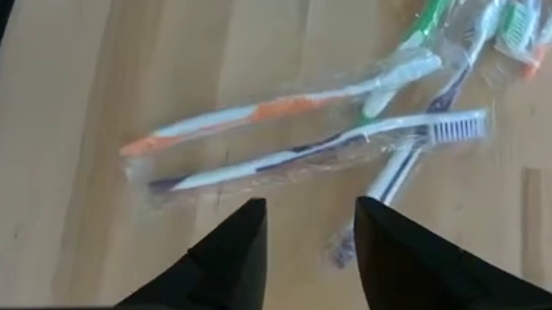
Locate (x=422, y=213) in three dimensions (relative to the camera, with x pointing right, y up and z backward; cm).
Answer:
(8.0, -3.2, -23.5)

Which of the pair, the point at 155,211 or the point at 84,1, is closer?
the point at 155,211

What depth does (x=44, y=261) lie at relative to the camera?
0.23m

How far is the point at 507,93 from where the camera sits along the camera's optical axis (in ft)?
0.82

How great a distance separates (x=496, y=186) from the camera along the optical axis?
9.35 inches

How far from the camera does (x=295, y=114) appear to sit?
240mm

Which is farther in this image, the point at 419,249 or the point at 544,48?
the point at 544,48

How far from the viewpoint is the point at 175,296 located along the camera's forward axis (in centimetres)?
6.1

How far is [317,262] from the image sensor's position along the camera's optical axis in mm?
231

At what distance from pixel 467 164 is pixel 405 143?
0.129ft

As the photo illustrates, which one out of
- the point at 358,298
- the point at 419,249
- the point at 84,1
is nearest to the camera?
the point at 419,249

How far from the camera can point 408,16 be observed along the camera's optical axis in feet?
0.86

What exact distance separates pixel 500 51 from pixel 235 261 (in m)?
0.24

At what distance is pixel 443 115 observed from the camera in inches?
8.91

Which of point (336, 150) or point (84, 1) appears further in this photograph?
point (84, 1)

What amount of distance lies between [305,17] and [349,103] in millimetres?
67

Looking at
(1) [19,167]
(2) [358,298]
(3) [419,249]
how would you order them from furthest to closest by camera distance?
(1) [19,167] → (2) [358,298] → (3) [419,249]

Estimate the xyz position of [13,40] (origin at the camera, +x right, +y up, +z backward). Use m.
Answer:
(-0.162, 0.071, -0.265)

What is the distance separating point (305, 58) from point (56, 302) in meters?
0.19

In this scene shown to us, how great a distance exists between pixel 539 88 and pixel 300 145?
14.5 cm

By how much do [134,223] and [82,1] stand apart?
144 mm

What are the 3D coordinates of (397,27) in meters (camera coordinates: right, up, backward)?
(0.074, 0.078, -0.260)

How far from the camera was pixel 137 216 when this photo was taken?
23.8 cm
